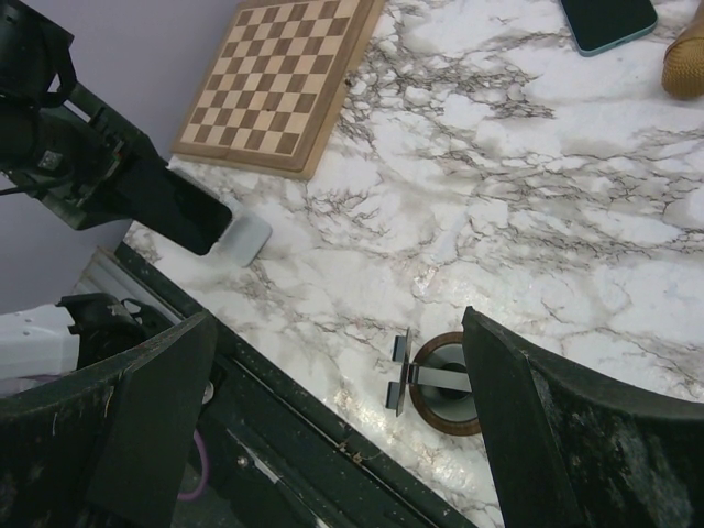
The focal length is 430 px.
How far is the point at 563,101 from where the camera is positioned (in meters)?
0.439

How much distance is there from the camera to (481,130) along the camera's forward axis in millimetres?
473

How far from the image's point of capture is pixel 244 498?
18.36 inches

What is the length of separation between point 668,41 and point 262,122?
0.473 m

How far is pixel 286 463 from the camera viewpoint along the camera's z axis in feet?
1.507

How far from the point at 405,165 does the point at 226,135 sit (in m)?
0.290

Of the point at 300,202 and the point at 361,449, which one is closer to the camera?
the point at 361,449

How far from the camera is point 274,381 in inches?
19.68

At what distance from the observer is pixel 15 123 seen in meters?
0.331

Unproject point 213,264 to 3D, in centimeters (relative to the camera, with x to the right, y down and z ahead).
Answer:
(-19.6, -0.3, 60.0)

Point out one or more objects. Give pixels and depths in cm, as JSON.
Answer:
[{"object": "phone", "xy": [166, 208], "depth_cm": 49.0}, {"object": "white stand", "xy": [248, 237], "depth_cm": 58.0}]

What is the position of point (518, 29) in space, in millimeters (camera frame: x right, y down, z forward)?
(188, -272, 490)

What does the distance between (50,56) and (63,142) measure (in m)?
0.073

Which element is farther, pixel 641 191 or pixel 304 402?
pixel 304 402

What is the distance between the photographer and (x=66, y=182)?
0.393 meters

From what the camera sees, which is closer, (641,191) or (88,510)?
(88,510)

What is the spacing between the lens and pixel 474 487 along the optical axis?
0.370 meters

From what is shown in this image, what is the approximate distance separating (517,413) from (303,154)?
497mm
